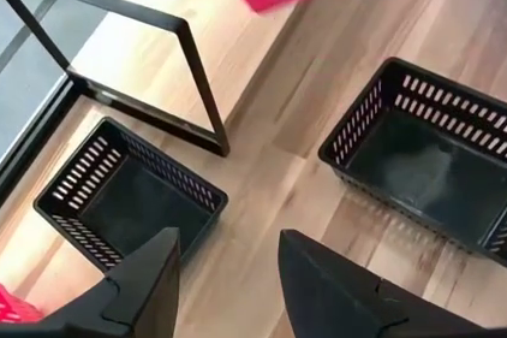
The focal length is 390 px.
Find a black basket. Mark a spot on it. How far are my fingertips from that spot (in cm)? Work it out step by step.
Where the fingertips would meet: pixel (237, 248), depth ≈ 11.0 cm
Black basket: pixel (460, 159), depth ≈ 34.1 cm
Forward = object depth - fingertip depth = 34.1 - 11.0 = 23.1 cm
Right of the fingertips ≈ 21.9 cm
Down from the fingertips ≈ -3.8 cm
Distance = √(forward² + right² + down²) = √(23.1² + 21.9² + (-3.8)²) = 32.1 cm
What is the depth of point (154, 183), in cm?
40.5
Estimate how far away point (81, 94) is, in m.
0.48
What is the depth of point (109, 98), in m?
0.47
